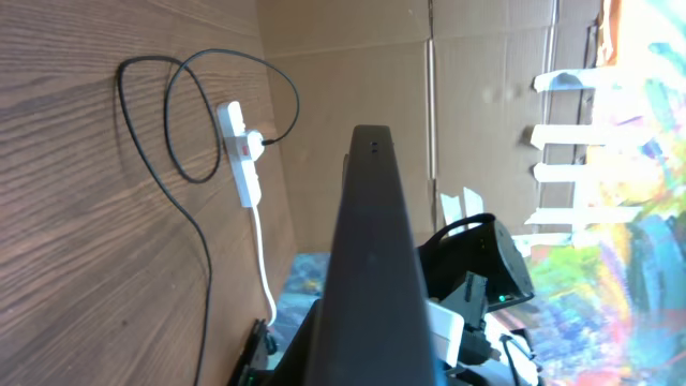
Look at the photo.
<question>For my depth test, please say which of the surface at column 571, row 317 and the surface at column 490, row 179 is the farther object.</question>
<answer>surface at column 571, row 317</answer>
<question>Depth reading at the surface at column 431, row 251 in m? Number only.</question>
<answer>0.272</answer>
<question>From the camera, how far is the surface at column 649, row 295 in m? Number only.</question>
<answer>1.130</answer>
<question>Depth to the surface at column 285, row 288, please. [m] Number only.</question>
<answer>1.151</answer>
